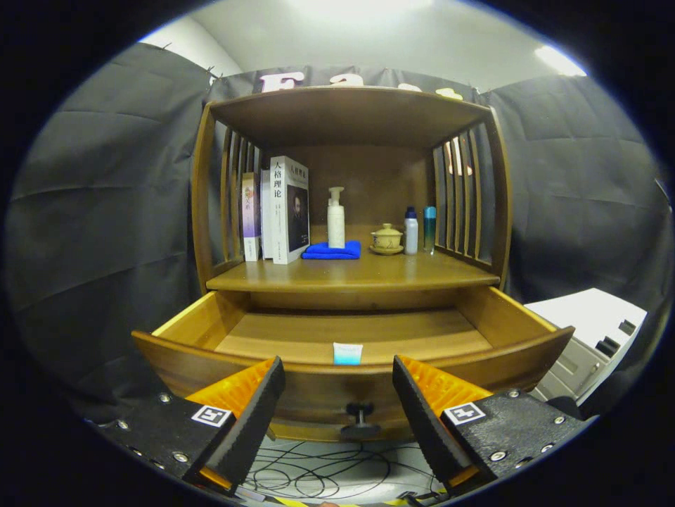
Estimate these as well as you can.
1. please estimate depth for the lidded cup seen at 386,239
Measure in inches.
22.3 in
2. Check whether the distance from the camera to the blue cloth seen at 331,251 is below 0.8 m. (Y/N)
Y
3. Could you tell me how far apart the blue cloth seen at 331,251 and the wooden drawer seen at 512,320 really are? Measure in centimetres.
42.3 cm
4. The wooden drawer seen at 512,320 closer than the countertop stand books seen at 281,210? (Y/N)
Y
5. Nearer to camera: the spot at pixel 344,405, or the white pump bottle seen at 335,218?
The spot at pixel 344,405
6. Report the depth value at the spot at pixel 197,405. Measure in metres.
0.063 m
